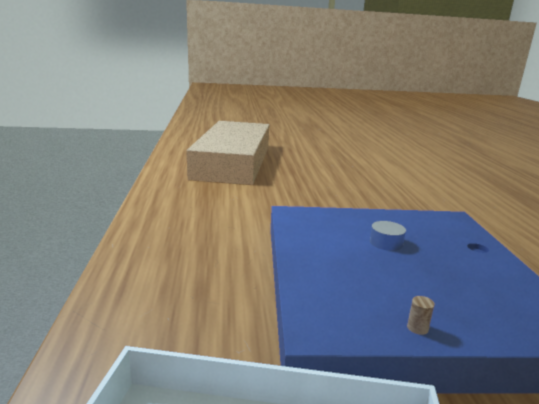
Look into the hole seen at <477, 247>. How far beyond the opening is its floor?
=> 0.4 centimeters
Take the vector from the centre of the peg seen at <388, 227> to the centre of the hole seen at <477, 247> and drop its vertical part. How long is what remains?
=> 6.9 centimeters
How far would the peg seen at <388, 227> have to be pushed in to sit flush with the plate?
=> 1.3 centimeters
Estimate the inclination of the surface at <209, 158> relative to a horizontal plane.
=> 90 deg
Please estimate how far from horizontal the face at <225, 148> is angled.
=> 1 deg
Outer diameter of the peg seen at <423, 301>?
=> 1.1 centimeters
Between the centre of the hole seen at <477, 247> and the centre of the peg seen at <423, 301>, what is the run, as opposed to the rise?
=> 12.6 centimeters
